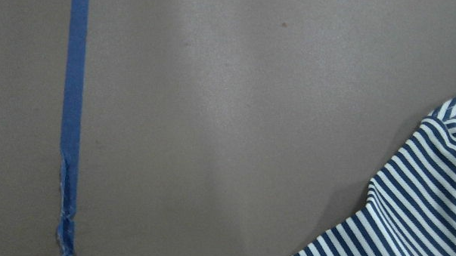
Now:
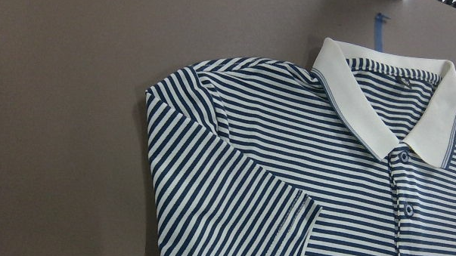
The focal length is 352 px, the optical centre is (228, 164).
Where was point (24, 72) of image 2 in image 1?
[254, 165]
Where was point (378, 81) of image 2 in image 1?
out of view
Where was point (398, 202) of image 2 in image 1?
out of view
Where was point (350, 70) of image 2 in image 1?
out of view
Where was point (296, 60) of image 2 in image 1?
out of view
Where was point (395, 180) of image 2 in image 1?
out of view
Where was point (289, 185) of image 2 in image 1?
out of view
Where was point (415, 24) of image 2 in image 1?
out of view
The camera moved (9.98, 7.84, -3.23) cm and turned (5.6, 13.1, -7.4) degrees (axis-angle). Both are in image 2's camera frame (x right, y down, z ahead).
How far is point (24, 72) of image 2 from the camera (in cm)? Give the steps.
In image 1: (254, 165)
Lens distortion: small
Without the rotation = (254, 165) rotated by (-5.6, -13.1, 7.4) degrees = (171, 198)
Parallax in x = 171 - 24 = 147 px
Pixels from centre = 171 - 228 = -57 px
Depth = (focal length * move right - pixels from centre * move ahead) / parallax = (352 * 9.98 - (-57) * (-3.23)) / 147 = (3512.96 - 184.11) / 147 = 3328.85 / 147 = 22.6 cm
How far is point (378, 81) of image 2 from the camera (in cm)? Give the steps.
In image 1: out of view, so can't triangulate
Depth by eye: about 33.7 cm
